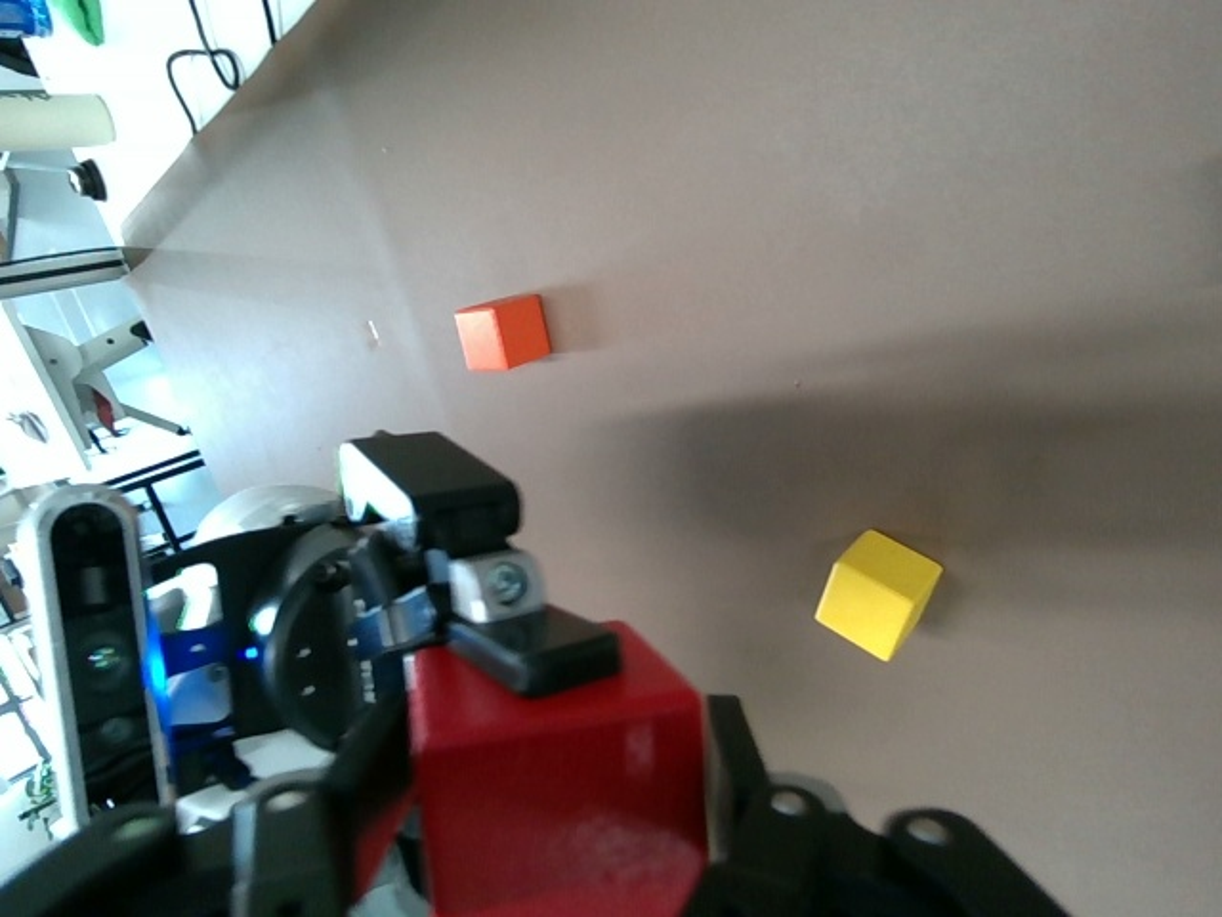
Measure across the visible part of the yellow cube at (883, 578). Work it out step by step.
Real span ≈ 6.8 cm
Edge pixels: (851, 642), (901, 543)
Span in pixels = √((901 - 851)² + (642 - 543)²) = 111 px
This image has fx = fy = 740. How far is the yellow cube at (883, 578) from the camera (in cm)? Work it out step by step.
Depth = focal length · real span / span in pixels = 740 · 6.8 / 111 = 45.3 cm
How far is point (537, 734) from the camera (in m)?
0.132
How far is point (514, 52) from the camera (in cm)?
52.3
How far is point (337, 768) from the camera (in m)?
0.125
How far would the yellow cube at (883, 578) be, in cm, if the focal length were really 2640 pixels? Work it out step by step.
Depth = focal length · real span / span in pixels = 2640 · 6.8 / 111 = 161.7 cm
